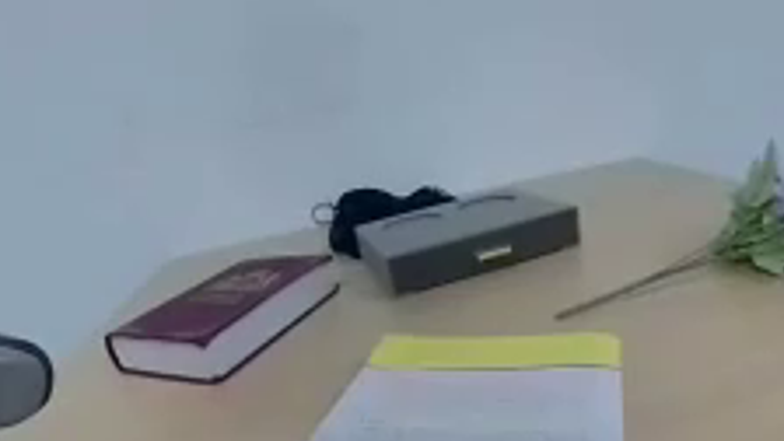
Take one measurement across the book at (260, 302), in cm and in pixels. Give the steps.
Real size ~ 25.2 cm
Edges: (132, 374), (334, 262)
Apparent size = sqrt((334 - 132)**2 + (374 - 262)**2) = 231 px
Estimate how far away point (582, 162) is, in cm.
109.5
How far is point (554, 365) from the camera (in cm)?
35.3
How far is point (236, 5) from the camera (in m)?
0.898
